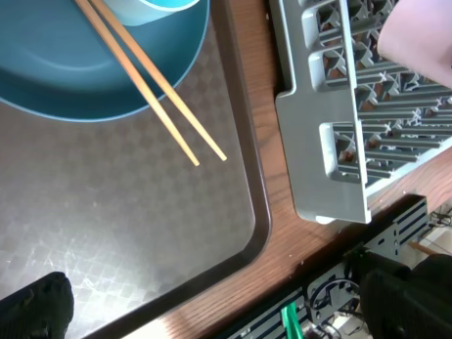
Panning which way, left or right, would be a mistake if you want the tray at pixel 81,199 centred in the shot?
(a) left
(b) right
b
From the wrist camera's view, which side of the light blue cup at pixel 136,16 faces away from the gripper: left or right?
(a) left
(b) right
a
If only the light blue cup at pixel 136,16 can be moved, which way, left or right, should it go in the camera image to line up with the gripper?
(a) right
(b) left
a
Should the operator aim the camera further left or right to frame the blue dish at pixel 22,47 in the middle?
(a) right
(b) left
b
